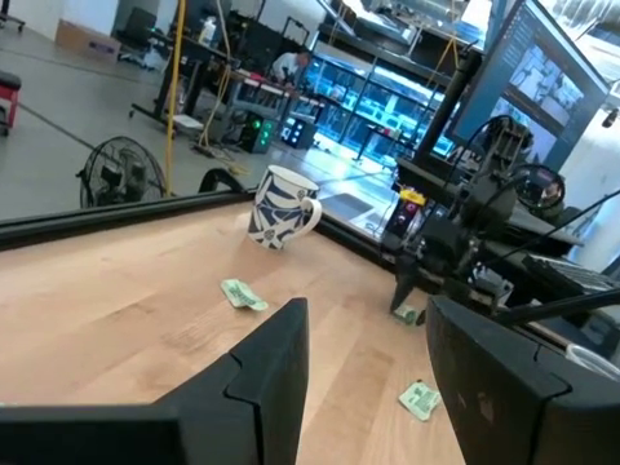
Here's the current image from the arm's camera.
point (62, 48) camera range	16.2ft
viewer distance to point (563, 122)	4.9ft
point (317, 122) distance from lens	15.9ft
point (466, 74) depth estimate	3.8ft
